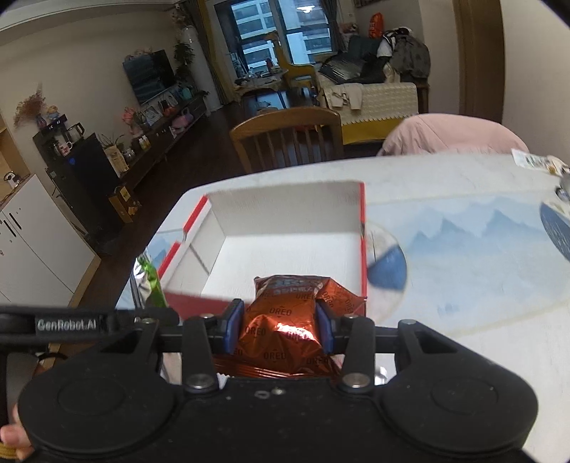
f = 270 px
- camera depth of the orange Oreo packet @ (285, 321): 12.2 cm.
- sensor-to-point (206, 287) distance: 44.8 cm.
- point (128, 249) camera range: 188.6 cm.
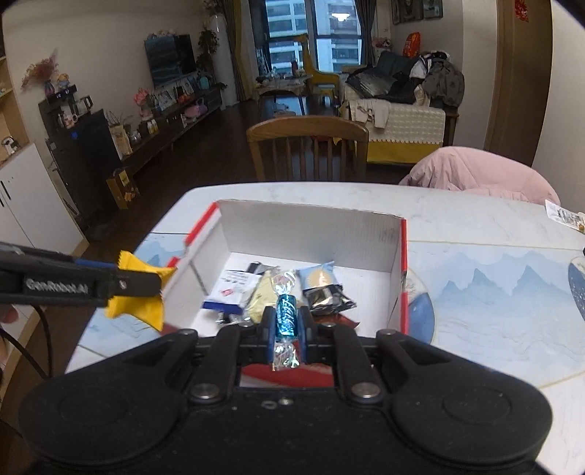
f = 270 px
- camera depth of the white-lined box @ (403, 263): 27.9 cm.
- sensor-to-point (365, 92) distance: 201.4 cm.
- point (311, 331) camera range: 10.3 cm.
